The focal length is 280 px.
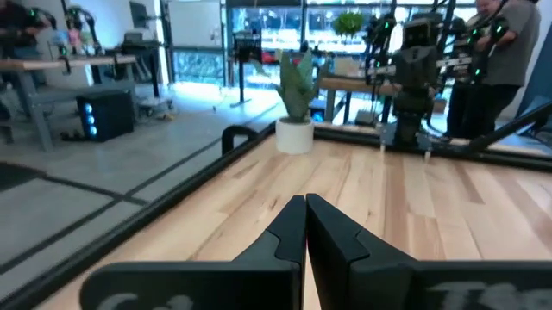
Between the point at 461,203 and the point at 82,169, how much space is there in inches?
112.04

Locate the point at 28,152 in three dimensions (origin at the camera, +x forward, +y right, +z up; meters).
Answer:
(2.776, -2.508, 0.051)

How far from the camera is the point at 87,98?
2.946 meters

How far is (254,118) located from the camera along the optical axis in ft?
13.333

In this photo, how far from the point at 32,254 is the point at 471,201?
6.445 feet

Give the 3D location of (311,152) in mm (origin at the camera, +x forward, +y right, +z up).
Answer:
(706, 84, 13)

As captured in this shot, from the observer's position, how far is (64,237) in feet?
5.254

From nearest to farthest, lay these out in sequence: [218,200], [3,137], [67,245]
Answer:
[218,200] < [67,245] < [3,137]

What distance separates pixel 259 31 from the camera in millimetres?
3952

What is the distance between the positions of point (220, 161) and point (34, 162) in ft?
9.523

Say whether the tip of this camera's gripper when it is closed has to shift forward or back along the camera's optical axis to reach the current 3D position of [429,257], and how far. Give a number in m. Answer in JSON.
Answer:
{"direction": "forward", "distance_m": 0.256}

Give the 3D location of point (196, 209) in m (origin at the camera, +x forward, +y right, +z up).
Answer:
(0.450, -0.133, -0.084)

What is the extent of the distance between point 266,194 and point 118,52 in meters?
3.598

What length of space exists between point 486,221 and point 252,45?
155.58 inches

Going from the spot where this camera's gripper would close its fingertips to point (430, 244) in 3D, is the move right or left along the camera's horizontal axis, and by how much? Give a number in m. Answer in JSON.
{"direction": "right", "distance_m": 0.203}

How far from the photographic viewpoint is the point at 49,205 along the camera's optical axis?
1912 millimetres

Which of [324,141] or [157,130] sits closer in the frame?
[324,141]

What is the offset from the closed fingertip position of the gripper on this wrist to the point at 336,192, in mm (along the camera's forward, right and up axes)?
(410, 98, -45)

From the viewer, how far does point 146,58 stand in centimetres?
395.4

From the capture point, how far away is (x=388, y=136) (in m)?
0.738

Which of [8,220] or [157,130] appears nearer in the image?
[8,220]

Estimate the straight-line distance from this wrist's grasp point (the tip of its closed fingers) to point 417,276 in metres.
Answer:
0.075

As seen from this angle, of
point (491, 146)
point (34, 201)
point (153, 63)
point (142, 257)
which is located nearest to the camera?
point (142, 257)

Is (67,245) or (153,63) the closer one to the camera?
(67,245)

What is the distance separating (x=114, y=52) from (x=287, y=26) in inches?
87.71

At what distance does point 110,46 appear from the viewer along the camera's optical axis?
3585 mm

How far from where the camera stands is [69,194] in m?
2.060
